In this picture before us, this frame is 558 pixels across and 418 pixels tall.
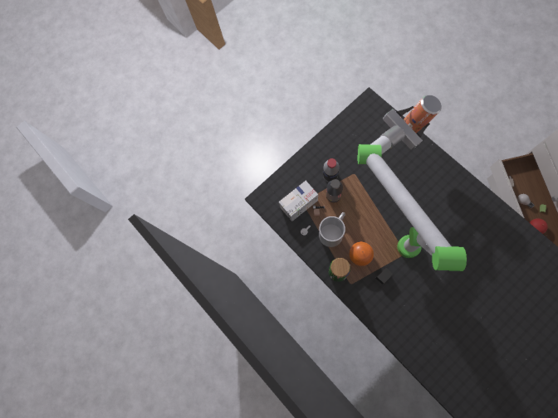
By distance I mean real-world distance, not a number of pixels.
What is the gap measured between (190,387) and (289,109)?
1.73 m

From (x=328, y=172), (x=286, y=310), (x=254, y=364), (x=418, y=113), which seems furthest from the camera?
(x=286, y=310)

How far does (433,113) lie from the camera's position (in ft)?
3.87

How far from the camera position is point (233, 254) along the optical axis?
7.705 feet

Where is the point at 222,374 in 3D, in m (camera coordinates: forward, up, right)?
(2.180, -0.889, -0.305)

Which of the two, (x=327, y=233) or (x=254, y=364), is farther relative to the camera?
(x=327, y=233)

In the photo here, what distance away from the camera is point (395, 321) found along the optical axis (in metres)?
1.31

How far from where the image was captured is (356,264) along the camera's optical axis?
4.353 ft

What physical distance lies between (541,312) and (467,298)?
227 millimetres

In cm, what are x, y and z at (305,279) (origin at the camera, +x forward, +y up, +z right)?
(227.5, -39.9, 15.2)

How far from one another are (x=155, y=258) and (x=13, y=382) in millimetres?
1014

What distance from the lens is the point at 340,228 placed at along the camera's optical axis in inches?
54.39

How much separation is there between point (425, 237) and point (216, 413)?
167.7 cm

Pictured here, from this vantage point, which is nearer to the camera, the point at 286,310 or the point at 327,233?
the point at 327,233

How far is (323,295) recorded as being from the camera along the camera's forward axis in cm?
224.4

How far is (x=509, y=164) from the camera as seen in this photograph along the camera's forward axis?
2100 millimetres

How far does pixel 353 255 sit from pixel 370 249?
2.36 inches

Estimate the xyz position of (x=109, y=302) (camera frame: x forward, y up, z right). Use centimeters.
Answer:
(233.5, -53.6, -97.3)

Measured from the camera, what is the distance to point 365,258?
130.4 cm

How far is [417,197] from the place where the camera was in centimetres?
141.3

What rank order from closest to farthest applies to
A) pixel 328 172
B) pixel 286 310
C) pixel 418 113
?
pixel 418 113 → pixel 328 172 → pixel 286 310

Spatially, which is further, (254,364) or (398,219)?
(398,219)

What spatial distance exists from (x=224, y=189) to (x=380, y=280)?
1365mm
